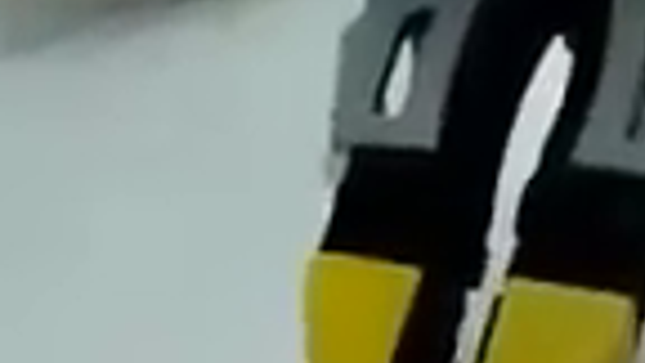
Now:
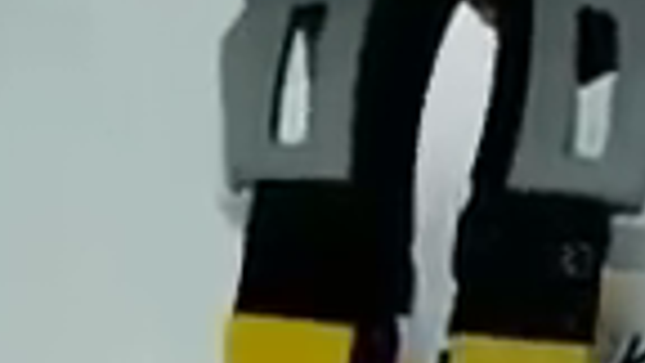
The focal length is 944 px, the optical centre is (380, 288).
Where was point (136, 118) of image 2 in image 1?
[297, 192]
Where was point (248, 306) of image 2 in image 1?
moved
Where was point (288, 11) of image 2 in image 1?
moved
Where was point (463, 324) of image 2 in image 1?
moved
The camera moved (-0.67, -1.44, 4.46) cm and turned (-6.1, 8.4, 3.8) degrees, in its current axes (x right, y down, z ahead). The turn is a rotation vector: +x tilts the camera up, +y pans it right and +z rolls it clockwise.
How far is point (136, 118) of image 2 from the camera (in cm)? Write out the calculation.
Same point in image 1: (297, 192)
Lens distortion: too large to triangulate
Depth ~ 30.9 cm
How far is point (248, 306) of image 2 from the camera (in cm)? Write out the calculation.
Same point in image 1: it moved, so can't triangulate
Depth ~ 14.6 cm
